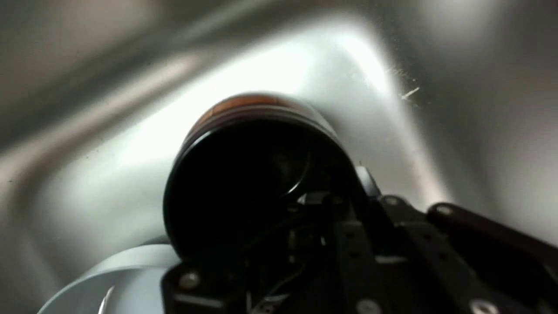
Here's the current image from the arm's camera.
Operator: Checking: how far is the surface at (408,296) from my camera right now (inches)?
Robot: 3.2 in
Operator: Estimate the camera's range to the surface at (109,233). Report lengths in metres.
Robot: 0.289 m
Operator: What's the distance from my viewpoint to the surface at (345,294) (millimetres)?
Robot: 72 mm
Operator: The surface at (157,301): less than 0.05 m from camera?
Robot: Nope
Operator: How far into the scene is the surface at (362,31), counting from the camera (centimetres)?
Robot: 25.5 cm
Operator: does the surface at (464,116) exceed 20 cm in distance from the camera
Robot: Yep
